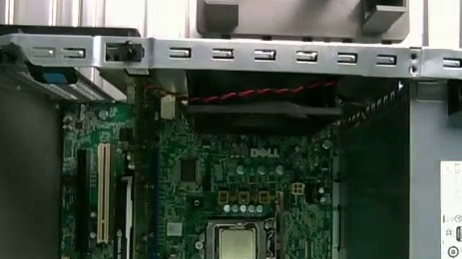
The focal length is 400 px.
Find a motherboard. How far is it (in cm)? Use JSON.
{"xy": [182, 216], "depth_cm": 35.8}
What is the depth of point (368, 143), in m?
0.30
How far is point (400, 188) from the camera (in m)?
0.24
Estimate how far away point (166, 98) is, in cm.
33.6
